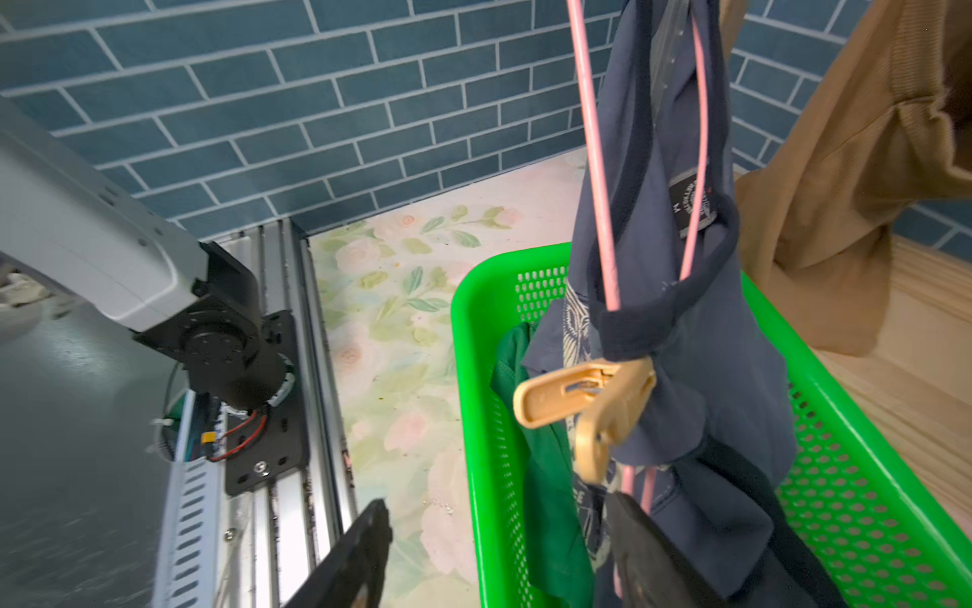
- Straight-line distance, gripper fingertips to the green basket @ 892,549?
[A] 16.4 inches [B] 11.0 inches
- [B]
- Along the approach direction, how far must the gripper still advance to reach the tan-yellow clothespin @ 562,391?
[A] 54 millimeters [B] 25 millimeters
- [B]
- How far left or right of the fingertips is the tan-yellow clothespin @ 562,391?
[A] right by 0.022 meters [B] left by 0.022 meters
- [A]
